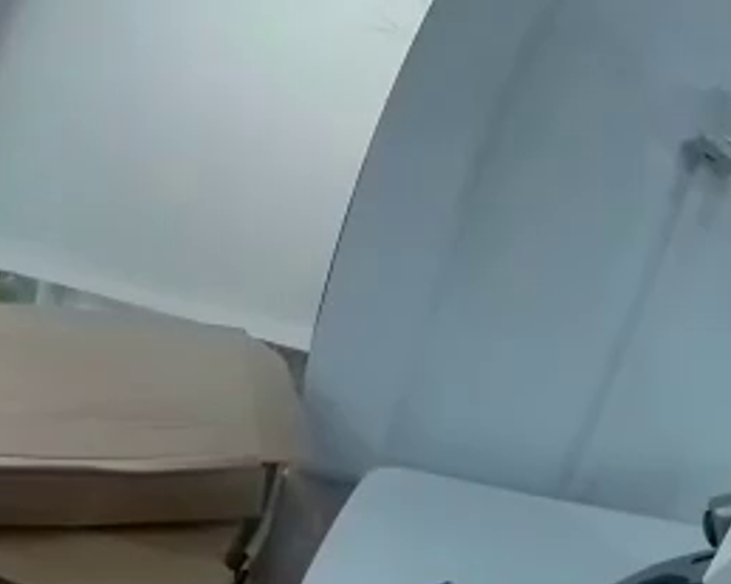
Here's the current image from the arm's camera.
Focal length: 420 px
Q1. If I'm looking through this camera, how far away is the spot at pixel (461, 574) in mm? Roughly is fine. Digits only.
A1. 273

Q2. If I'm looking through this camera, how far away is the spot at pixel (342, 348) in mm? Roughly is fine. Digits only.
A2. 459

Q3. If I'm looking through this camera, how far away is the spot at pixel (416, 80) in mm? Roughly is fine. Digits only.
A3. 429

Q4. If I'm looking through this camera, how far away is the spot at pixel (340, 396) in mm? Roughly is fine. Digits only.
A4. 464

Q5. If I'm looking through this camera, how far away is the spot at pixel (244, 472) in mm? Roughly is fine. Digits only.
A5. 289

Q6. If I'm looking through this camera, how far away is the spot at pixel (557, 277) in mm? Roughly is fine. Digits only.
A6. 458

